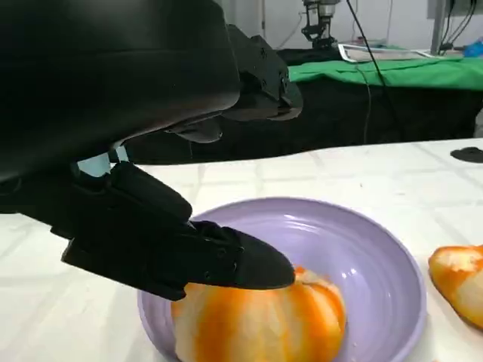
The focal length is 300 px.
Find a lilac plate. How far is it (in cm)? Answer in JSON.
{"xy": [362, 250], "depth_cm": 24.6}
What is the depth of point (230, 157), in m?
0.747
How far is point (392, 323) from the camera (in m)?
0.186
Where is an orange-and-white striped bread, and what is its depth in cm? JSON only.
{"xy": [264, 325], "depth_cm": 14.4}
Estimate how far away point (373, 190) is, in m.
0.364
